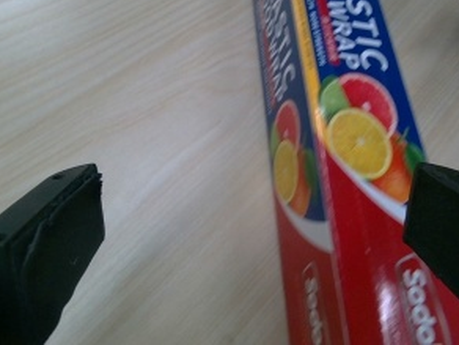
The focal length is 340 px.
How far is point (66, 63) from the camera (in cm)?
18.8
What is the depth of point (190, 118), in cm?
19.2
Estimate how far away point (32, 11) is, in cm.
19.6
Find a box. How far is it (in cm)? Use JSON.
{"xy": [349, 142], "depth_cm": 13.5}
